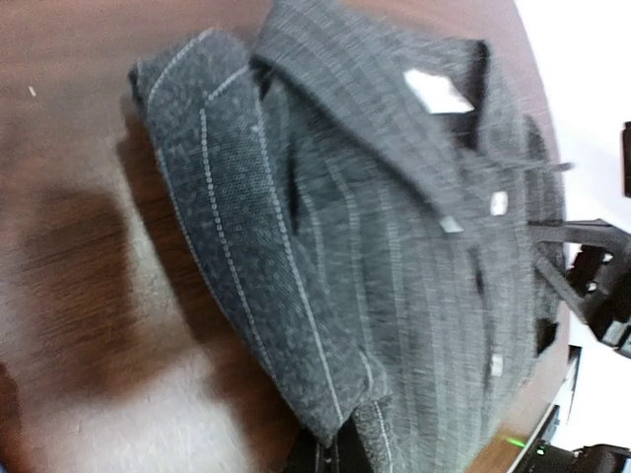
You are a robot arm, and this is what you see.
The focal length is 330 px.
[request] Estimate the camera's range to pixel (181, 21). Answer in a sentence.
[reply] I'd estimate 10.3cm.
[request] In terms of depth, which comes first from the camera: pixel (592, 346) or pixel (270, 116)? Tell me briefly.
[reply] pixel (270, 116)
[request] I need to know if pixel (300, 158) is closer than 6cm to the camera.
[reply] no
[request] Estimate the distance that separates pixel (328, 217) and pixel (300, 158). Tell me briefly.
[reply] Roughly 2.5cm.
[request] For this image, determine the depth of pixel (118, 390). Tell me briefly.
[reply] 9.6cm, roughly.
